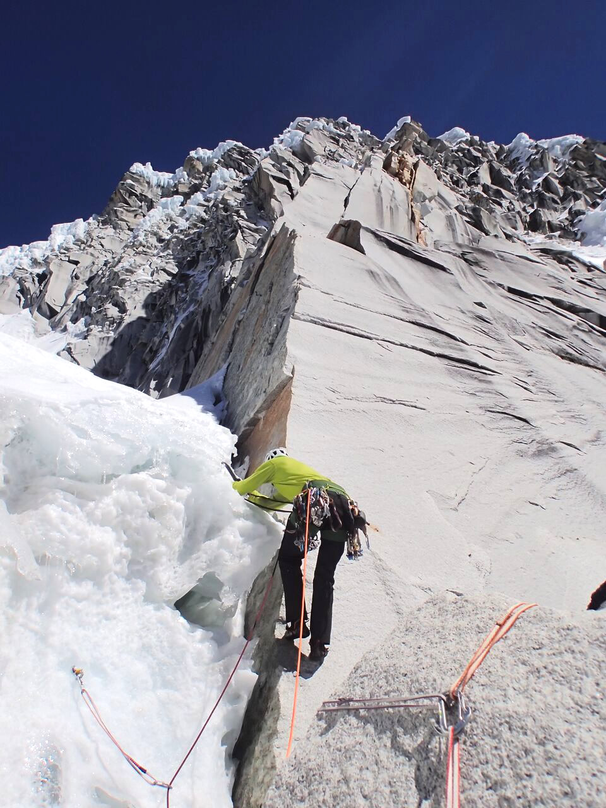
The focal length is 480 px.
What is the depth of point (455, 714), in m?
1.54
